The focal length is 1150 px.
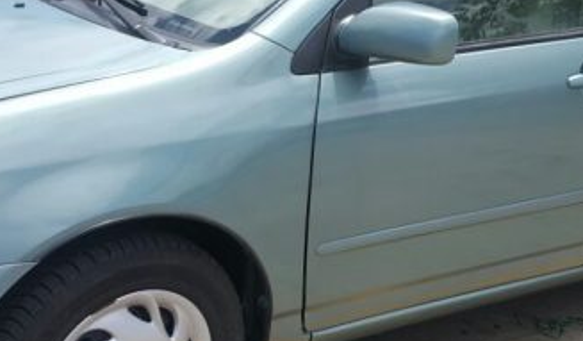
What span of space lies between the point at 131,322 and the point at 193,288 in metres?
0.17

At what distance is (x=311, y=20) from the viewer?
2903mm

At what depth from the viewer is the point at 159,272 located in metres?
2.69

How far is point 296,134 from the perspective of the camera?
9.31 ft

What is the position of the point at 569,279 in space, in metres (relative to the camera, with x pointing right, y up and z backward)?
(0.92, -0.36, -3.76)

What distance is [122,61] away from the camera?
275cm

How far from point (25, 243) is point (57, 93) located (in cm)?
35

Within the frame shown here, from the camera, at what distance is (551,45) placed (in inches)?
133

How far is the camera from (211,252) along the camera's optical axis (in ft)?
9.56

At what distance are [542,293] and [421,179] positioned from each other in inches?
59.7

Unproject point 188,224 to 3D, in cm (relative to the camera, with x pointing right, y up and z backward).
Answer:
(-25, -13, -276)

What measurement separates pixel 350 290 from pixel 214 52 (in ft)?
2.51

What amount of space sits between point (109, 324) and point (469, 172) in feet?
3.67

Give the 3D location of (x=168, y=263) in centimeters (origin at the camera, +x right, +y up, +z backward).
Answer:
(-29, -22, -270)

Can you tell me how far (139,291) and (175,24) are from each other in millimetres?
727

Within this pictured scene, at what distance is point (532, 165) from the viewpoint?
3350 mm

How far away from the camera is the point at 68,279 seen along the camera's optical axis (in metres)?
2.56

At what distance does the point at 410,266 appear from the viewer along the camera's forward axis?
10.6 feet
